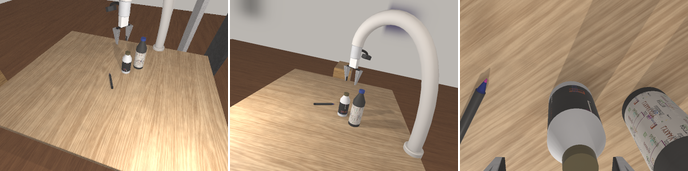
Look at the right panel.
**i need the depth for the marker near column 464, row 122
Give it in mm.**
338 mm

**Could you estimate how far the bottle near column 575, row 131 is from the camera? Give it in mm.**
240 mm

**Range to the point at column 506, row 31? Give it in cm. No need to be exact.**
32 cm

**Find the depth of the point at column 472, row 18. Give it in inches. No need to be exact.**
12 in

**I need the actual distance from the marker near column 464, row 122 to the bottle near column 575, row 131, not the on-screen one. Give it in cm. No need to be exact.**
17 cm

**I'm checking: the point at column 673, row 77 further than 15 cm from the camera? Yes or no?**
yes

